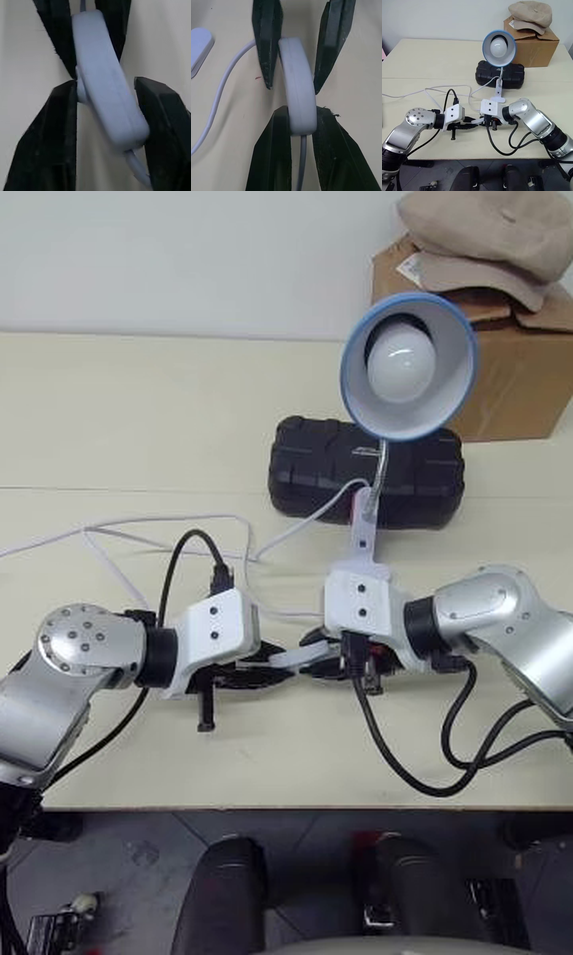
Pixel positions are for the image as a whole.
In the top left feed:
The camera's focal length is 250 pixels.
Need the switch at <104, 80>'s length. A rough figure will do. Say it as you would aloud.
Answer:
five centimetres
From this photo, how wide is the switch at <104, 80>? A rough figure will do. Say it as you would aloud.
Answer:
two centimetres
